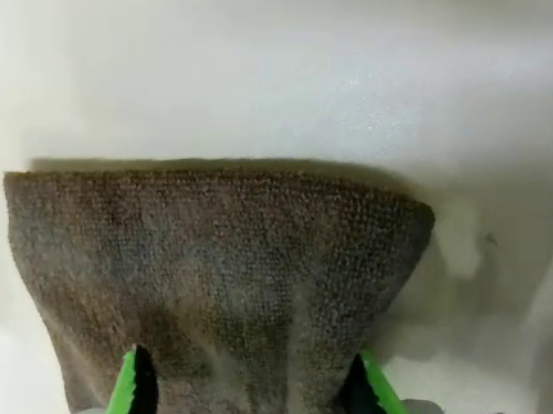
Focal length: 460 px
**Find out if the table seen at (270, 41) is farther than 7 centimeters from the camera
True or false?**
true

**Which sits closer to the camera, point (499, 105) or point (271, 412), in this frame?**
Looks like point (499, 105).

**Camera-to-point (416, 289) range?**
Around 13.3 centimeters.

